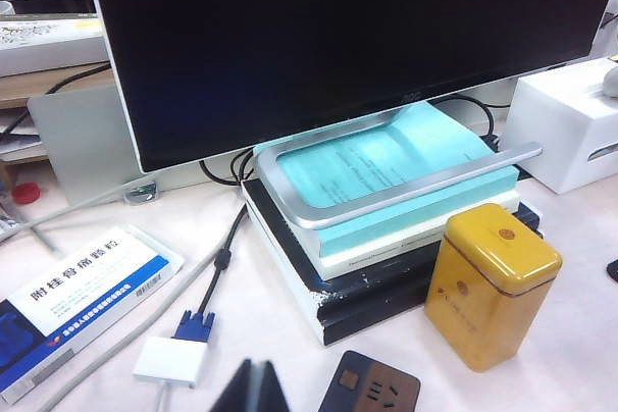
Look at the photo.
If the robot picked up the yellow tin located at <496, 270>, would it need to carry it left or right to reach the monitor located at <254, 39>? left
Is 10 cm forward too far, in the sense that the gripper's fingertips would go past the monitor? Answer yes or no. No.
Relative to the photo, should the monitor be pushed down or up so it arrives at the yellow tin located at <496, 270>? down
